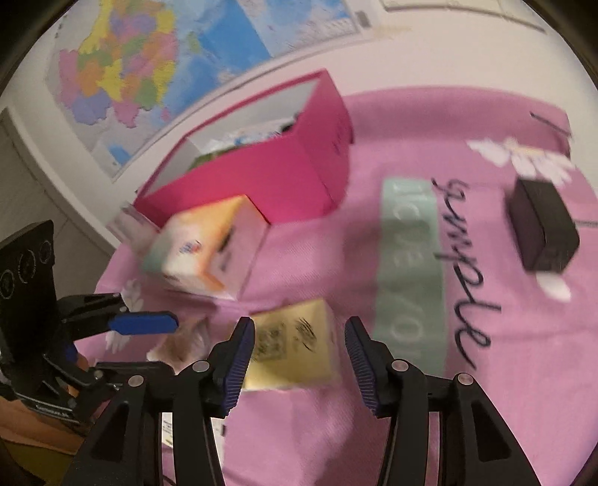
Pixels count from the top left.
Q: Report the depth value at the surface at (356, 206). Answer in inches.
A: 8.0 in
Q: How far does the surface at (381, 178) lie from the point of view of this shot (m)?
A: 0.210 m
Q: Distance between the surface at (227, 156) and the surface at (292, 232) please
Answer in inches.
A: 3.7 in
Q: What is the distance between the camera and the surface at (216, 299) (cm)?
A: 20.6 cm
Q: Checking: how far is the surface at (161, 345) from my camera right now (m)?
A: 0.176 m
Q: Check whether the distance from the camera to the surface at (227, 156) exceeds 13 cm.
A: Yes
